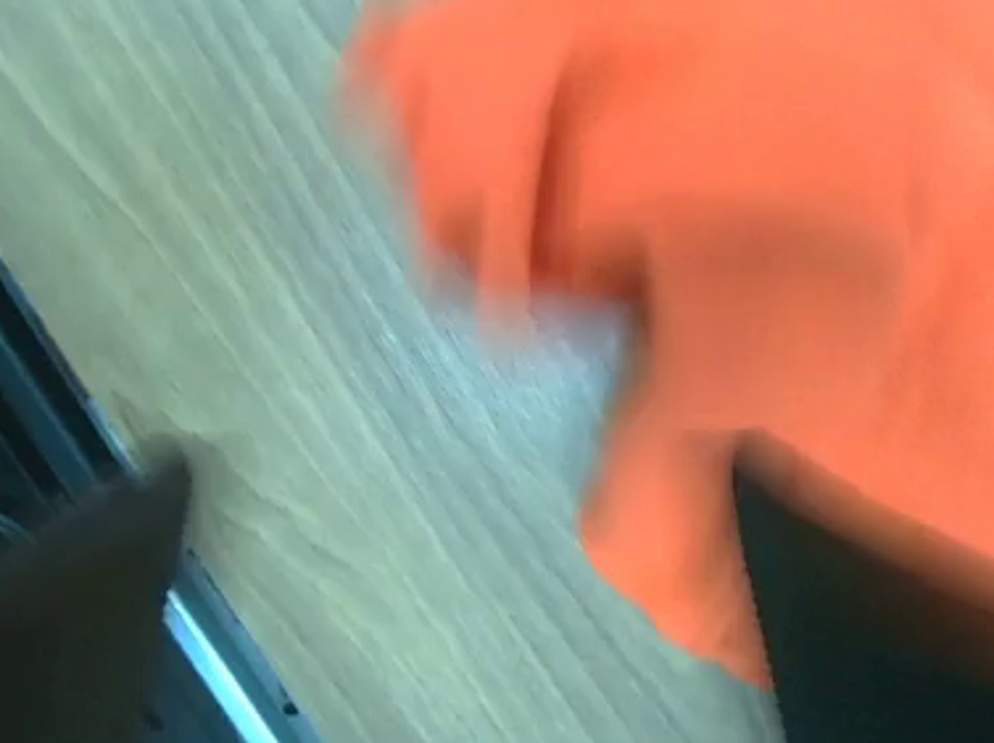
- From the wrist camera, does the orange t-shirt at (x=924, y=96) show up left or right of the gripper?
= right
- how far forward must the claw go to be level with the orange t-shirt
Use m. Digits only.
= 0.089
